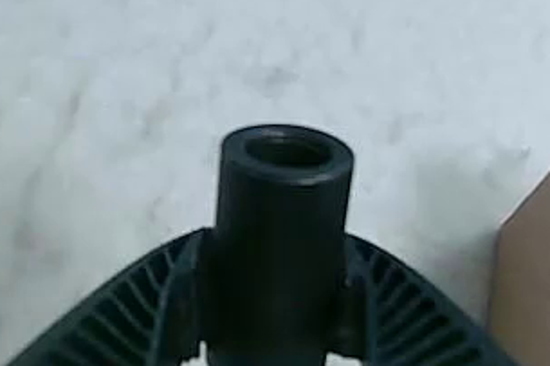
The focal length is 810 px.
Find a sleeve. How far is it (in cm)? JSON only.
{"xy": [285, 215], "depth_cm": 11.2}
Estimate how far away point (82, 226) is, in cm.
22.9
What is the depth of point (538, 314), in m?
0.198
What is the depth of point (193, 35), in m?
0.275
